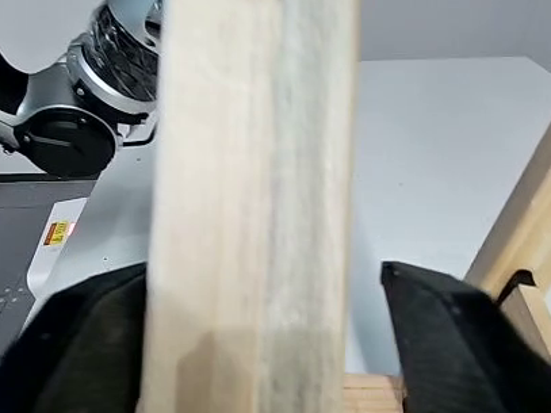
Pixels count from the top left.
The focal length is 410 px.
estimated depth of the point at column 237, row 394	2.9in.
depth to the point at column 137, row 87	12.9in.
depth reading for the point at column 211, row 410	2.9in.
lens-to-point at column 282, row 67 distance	3.3in.
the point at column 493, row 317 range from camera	2.6in.
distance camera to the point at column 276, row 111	3.3in.
